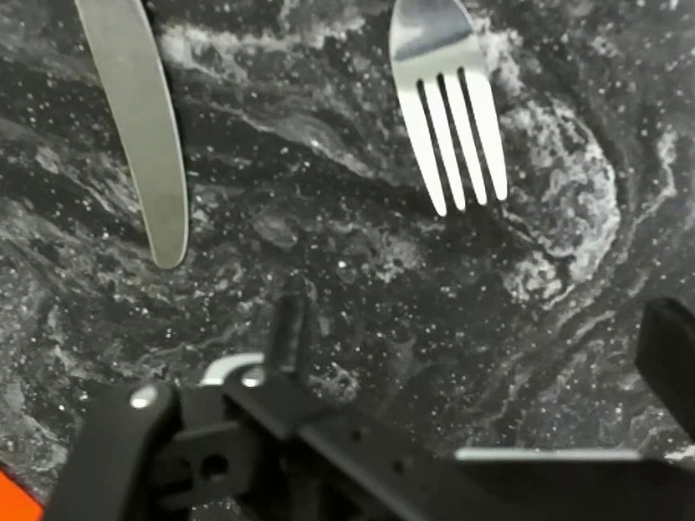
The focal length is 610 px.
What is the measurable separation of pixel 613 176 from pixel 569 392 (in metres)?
0.076

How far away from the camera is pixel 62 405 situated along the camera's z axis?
0.792 ft

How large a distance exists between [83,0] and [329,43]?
7.6cm

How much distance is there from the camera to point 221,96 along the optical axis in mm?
196

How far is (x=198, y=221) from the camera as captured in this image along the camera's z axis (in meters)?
0.210

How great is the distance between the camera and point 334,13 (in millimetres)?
184

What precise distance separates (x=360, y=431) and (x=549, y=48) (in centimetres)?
13.6

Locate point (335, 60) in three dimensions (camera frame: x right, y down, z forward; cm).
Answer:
(-0.4, -6.1, 18.8)

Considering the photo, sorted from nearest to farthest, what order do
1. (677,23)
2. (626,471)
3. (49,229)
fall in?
(626,471) → (677,23) → (49,229)

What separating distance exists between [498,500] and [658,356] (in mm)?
94

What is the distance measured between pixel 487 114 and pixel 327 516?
12.9cm

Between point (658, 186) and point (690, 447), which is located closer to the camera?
point (658, 186)

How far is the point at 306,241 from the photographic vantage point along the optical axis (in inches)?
8.18

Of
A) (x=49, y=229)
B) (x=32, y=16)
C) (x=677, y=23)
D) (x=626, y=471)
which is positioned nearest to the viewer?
(x=626, y=471)

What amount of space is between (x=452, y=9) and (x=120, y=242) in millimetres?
134

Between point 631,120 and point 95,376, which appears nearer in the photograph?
point 631,120

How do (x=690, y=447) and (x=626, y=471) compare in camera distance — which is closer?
(x=626, y=471)

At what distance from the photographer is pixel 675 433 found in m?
0.212

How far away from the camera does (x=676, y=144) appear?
7.20 inches

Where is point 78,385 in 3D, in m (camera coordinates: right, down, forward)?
(-0.103, 0.048, 0.238)

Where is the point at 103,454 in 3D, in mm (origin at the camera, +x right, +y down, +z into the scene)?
(-37, 29, 94)

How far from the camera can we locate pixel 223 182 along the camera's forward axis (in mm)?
205

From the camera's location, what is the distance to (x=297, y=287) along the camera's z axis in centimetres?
21.3
